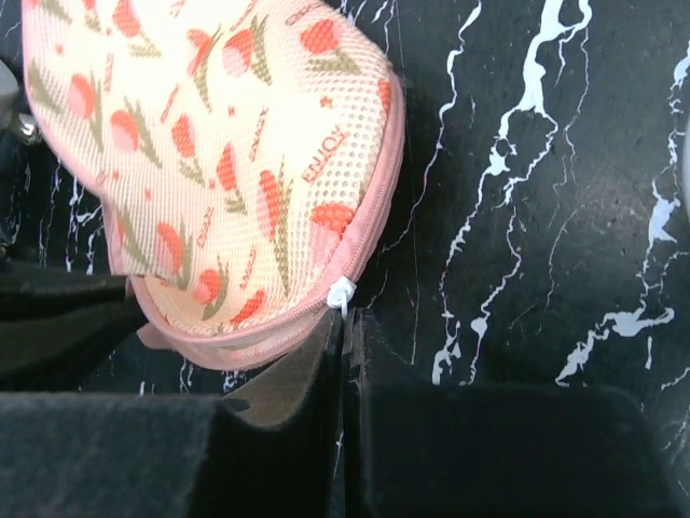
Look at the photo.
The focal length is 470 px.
### How far back from the lens is point (127, 278)?
about 233 millimeters

### Tell me the distance from the camera to point (321, 263).
about 166 millimeters

### Let me check the distance from point (127, 278) to point (281, 21).
about 140 millimeters

### Q: distance between point (153, 264) and point (321, 263)?
about 127 millimeters

### does point (303, 158) sit closer to the lens than point (153, 264) does
Write 1 for yes and 0 for no.
1

### How far does point (457, 295) sit from point (303, 158)?
about 88 millimeters

### Say the depth of point (457, 295).
about 203 millimeters

### what depth is point (281, 21) at
about 199 millimeters

